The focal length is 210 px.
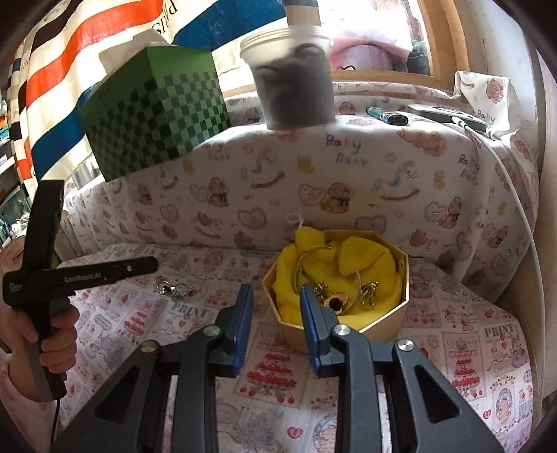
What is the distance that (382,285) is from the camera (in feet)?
0.533

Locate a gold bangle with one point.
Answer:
(357,289)

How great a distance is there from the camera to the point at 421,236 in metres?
0.197

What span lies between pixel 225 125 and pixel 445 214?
0.300m

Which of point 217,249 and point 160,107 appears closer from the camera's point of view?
point 160,107

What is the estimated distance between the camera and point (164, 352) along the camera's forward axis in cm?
6.6

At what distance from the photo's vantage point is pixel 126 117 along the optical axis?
0.166 meters

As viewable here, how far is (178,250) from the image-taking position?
11.88 inches

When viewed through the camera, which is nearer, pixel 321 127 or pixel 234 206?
pixel 321 127

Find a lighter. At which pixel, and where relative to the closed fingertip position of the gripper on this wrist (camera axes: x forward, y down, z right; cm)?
(386,117), offset (2.8, -14.6, 10.1)

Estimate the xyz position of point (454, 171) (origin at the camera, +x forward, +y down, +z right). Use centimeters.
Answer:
(14.2, -6.0, 16.7)

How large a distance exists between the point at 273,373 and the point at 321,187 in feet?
0.559

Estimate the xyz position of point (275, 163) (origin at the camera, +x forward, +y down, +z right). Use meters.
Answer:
(0.197, -0.069, -0.002)

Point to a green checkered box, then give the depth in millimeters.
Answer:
[157,115], 163 millimeters

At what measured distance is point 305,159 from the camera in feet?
0.599

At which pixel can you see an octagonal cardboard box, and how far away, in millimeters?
[383,322], 118 millimeters

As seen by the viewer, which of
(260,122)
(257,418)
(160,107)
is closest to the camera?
(257,418)

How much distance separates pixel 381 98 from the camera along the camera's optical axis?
0.682 feet

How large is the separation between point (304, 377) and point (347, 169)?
17.6 cm

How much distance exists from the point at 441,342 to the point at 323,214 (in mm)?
176

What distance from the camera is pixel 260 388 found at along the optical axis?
0.438 feet
